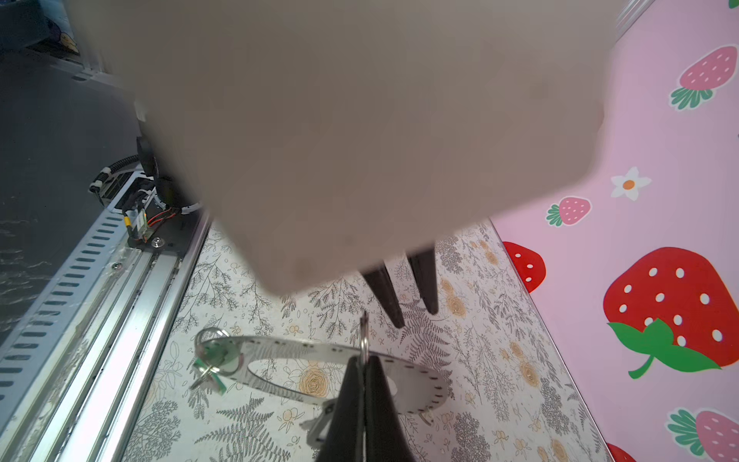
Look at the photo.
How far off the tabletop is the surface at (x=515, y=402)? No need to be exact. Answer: 0 centimetres
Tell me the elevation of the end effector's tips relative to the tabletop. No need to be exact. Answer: 29 centimetres
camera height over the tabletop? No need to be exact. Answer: 38 centimetres
